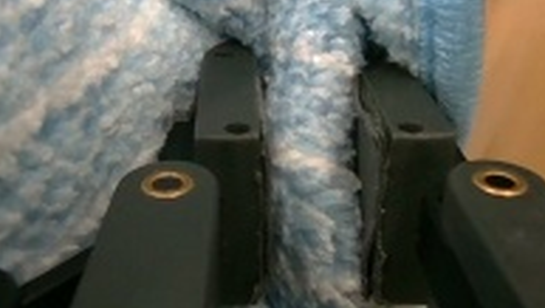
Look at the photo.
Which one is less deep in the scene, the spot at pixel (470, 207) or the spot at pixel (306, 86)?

The spot at pixel (470, 207)

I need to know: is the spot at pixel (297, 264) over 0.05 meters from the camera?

Yep

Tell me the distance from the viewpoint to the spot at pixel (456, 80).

About 0.092 meters

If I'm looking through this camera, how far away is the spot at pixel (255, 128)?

About 0.082 meters

